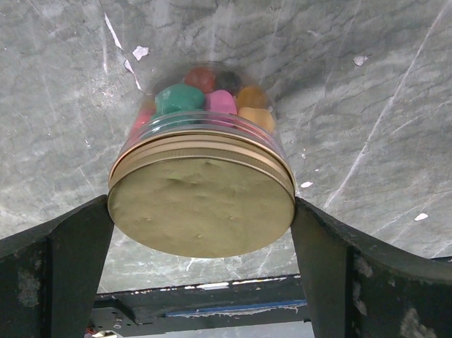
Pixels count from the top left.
(1) How far would my fingertips travel in a straight line to get to the gold lid?
[A] 2.0 cm
[B] 3.6 cm
Solution: [A]
